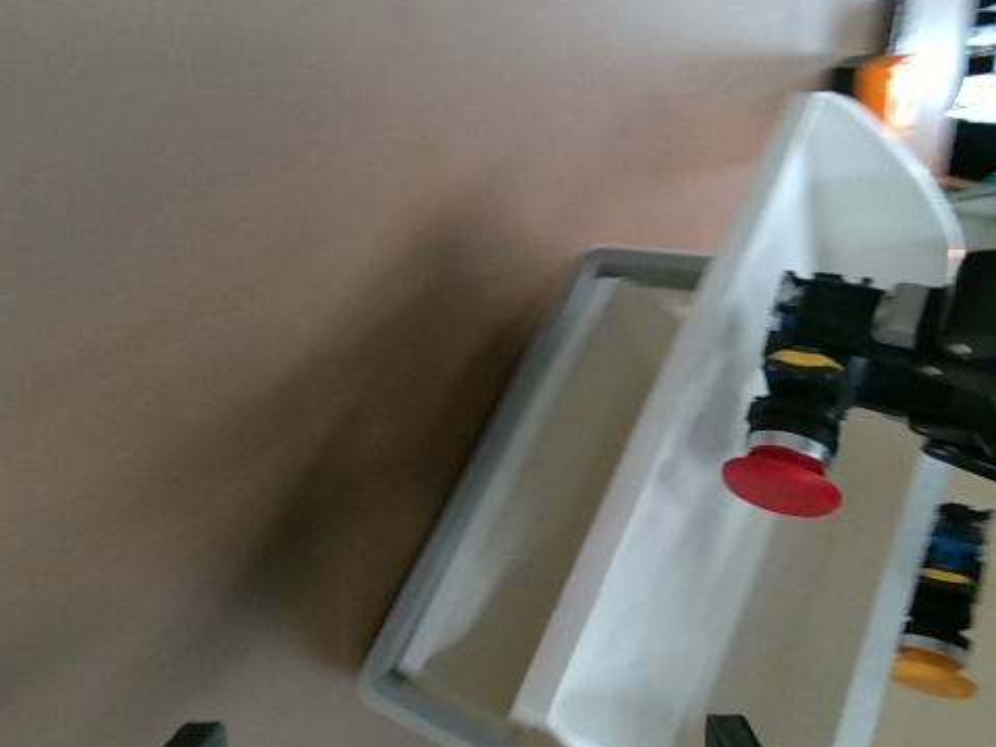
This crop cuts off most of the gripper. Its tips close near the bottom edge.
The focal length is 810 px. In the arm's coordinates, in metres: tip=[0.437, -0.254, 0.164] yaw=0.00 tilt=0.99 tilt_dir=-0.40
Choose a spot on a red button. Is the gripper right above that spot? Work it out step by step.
Red button: at (782, 475)
Going straight down, the gripper lands at: (48, 504)
Offset right in the image ≈ 0.143 m
Offset up in the image ≈ 0.002 m
Image right, in the arm's axes = (cos(yaw), sin(yaw)) = (cos(0.00), sin(0.00)) = (1.000, 0.000)
Image up, in the arm's axes = (-sin(yaw), cos(yaw)) = (0.000, 1.000)
Move = offset right × image right + offset up × image up = 0.143 × (1.000, 0.000) + 0.002 × (0.000, 1.000) = (0.143, 0.002) m
New position = tip + move = (0.437, -0.254) + (0.143, 0.002) = (0.580, -0.252) m
Distance to move = √(0.143² + 0.002²) = 0.143 m
Lined up (within 0.02 m)? 0.143 ≥ 0.02, so no
